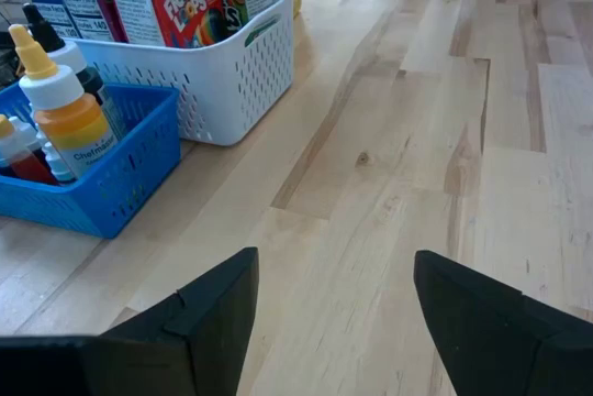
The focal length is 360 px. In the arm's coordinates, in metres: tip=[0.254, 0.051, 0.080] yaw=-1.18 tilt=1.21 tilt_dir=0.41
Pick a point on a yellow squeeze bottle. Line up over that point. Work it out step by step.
Yellow squeeze bottle: pixel (68, 116)
Where the gripper would land: (336, 377)
Gap right in the picture ≈ -0.146 m
Gap up in the picture ≈ 0.113 m
Picture right, in the arm's axes = (cos(yaw), sin(yaw)) = (cos(-1.18), sin(-1.18)) = (0.381, -0.925)
Picture up, in the arm's axes = (-sin(yaw), cos(yaw)) = (0.925, 0.381)
Move = gap right × picture right + gap up × picture up = -0.146 × (0.381, -0.925) + 0.113 × (0.925, 0.381) = (0.049, 0.178) m
Target = tip + move = (0.254, 0.051) + (0.049, 0.178) = (0.303, 0.229) m
Length of the move = √(0.049² + 0.178²) = 0.185 m
Already lined up (within 0.02 m)? 0.185 ≥ 0.02, so no
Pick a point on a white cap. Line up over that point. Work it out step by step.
White cap: pixel (52, 92)
Where the gripper would land: (336, 377)
Gap right in the picture ≈ -0.149 m
Gap up in the picture ≈ 0.113 m
Picture right, in the arm's axes = (cos(yaw), sin(yaw)) = (cos(-1.18), sin(-1.18)) = (0.381, -0.925)
Picture up, in the arm's axes = (-sin(yaw), cos(yaw)) = (0.925, 0.381)
Move = gap right × picture right + gap up × picture up = -0.149 × (0.381, -0.925) + 0.113 × (0.925, 0.381) = (0.048, 0.181) m
Target = tip + move = (0.254, 0.051) + (0.048, 0.181) = (0.302, 0.232) m
Length of the move = √(0.048² + 0.181²) = 0.187 m
Already lined up (within 0.02 m)? 0.187 ≥ 0.02, so no
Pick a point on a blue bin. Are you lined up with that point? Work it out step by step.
Blue bin: pixel (90, 207)
Where the gripper would land: (336, 377)
Gap right in the picture ≈ -0.138 m
Gap up in the picture ≈ 0.083 m
Picture right, in the arm's axes = (cos(yaw), sin(yaw)) = (cos(-1.18), sin(-1.18)) = (0.381, -0.925)
Picture up, in the arm's axes = (-sin(yaw), cos(yaw)) = (0.925, 0.381)
Move = gap right × picture right + gap up × picture up = -0.138 × (0.381, -0.925) + 0.083 × (0.925, 0.381) = (0.024, 0.159) m
Target = tip + move = (0.254, 0.051) + (0.024, 0.159) = (0.278, 0.210) m
Length of the move = √(0.024² + 0.159²) = 0.161 m
Lined up (within 0.02 m)? 0.161 ≥ 0.02, so no
